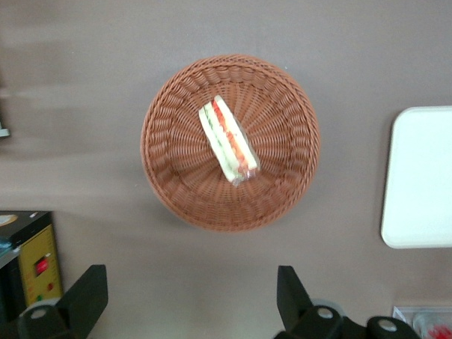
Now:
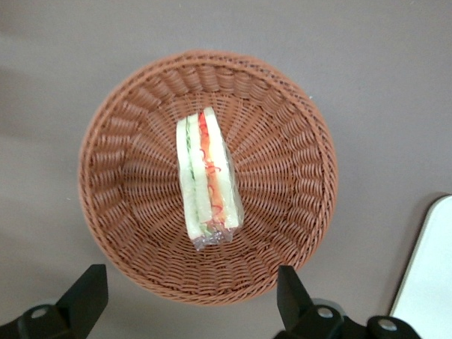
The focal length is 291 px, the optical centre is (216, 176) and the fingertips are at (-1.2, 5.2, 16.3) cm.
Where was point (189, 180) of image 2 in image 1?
[218, 146]
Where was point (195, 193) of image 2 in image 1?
[224, 153]
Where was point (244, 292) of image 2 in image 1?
[273, 215]
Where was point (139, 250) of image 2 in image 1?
[194, 206]
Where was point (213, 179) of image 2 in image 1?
[233, 142]
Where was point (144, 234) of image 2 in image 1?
[194, 196]
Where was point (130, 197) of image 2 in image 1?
[178, 172]
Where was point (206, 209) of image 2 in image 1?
[234, 161]
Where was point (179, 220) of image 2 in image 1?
[216, 179]
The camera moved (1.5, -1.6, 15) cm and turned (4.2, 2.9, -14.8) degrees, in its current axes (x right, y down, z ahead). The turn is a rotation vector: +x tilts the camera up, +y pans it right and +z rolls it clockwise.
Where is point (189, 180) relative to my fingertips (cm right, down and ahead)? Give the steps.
Same point in image 1: (218, 146)
Lens distortion: small
Corrected for the turn = (218, 146) rotated by (-4.2, -2.9, 14.8) degrees = (208, 167)
Shift in x = 208 - 189 = 19 px
Pixels from centre = 208 - 216 = -8 px
Depth = (focal length × move right - pixels from centre × move ahead) / shift = (291 × 1.5 - (-8) × 15) / 19 = (436.5 - (-120)) / 19 = 556.5 / 19 = 29.3 cm
Right of the camera = (x - centre x) × depth / focal length = (189 - 216) × 29.3 / 291 = -2.7 cm
Down from the camera = (y - centre y) × depth / focal length = (180 - 176) × 29.3 / 291 = 0.4 cm
Offset = (right, down, depth) - fingertips = (-2.7, 0.4, 29.3) - (-1.2, 5.2, 16.3) = (-1.5, -4.8, 13.0) cm
Between the fingers? no
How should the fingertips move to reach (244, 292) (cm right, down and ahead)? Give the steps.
Same point in image 1: (273, 215)
Lens distortion: small
Corrected for the turn = (273, 215) rotated by (-4.2, -2.9, 14.8) degrees = (244, 248)
Shift in y = 248 - 292 = -44 px
Pixels from centre = 248 - 176 = 72 px
Depth = (focal length × move down - pixels from centre × move ahead) / shift = (291 × (-1.6) - 72 × 15) / (-44) = (-465.6 - 1080) / (-44) = -1545.6 / (-44) = 35.1 cm
Right of the camera = (x - centre x) × depth / focal length = (244 - 216) × 35.1 / 291 = 3.4 cm
Down from the camera = (y - centre y) × depth / focal length = (292 - 176) × 35.1 / 291 = 14.0 cm
Offset = (right, down, depth) - fingertips = (3.4, 14.0, 35.1) - (-1.2, 5.2, 16.3) = (4.6, 8.8, 18.8) cm
Between the fingers? no
